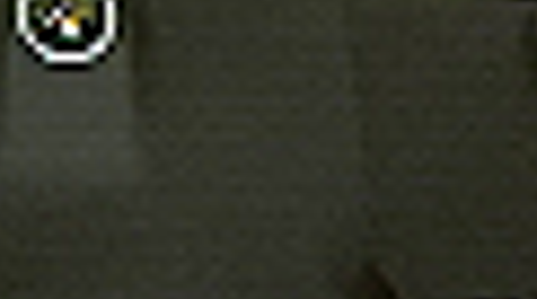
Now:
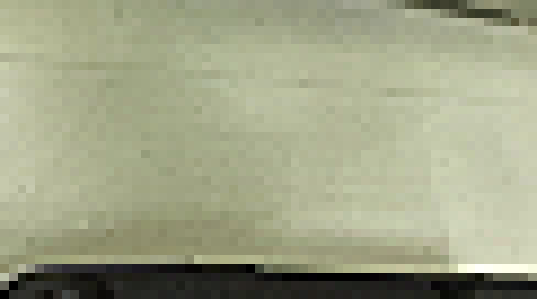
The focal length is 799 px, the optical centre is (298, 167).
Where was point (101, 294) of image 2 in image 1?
out of view
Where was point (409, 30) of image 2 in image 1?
out of view
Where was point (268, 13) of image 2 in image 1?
out of view
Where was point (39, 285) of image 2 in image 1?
out of view
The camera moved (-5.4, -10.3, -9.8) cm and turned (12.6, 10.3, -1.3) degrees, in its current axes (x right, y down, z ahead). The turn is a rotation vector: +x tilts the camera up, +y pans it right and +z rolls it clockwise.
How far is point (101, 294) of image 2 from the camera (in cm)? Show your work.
In image 1: out of view, so can't triangulate
Depth by eye ~ 54.2 cm
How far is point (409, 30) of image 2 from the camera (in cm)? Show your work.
In image 1: out of view, so can't triangulate
Depth by eye ~ 119.1 cm
